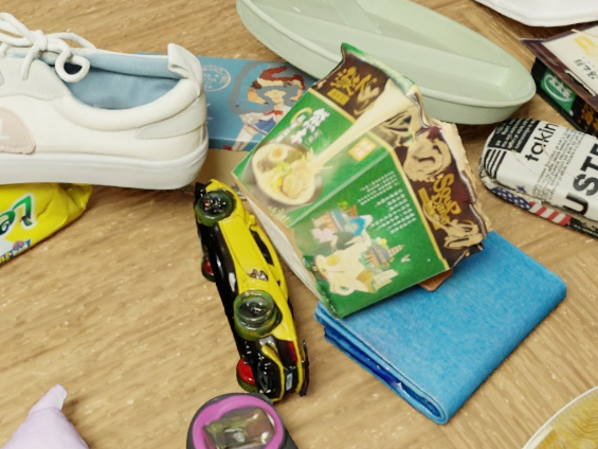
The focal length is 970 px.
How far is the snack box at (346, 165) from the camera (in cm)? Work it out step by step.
Opposite edges: (304, 92), (440, 275)
Physical span ≈ 13.4 cm
Span in the image = √((440 - 304)² + (275 - 92)²) = 228 px
Depth = focal length · physical span / span in the image = 970 · 13.4 / 228 = 57.0 cm
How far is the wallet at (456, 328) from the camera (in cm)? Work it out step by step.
Opposite edges: (505, 239), (374, 376)
Physical span ≈ 11.8 cm
Span in the image = √((505 - 374)² + (376 - 239)²) = 190 px
Depth = focal length · physical span / span in the image = 970 · 11.8 / 190 = 60.2 cm
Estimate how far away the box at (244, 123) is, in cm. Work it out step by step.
Opposite edges: (232, 58), (232, 185)
Physical span ≈ 8.9 cm
Span in the image = 185 - 58 = 127 px
Depth = focal length · physical span / span in the image = 970 · 8.9 / 127 = 68.0 cm
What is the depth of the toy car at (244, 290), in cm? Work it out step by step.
Opposite edges: (210, 180), (282, 401)
Physical span ≈ 14.0 cm
Span in the image = √((282 - 210)² + (401 - 180)²) = 232 px
Depth = focal length · physical span / span in the image = 970 · 14.0 / 232 = 58.5 cm
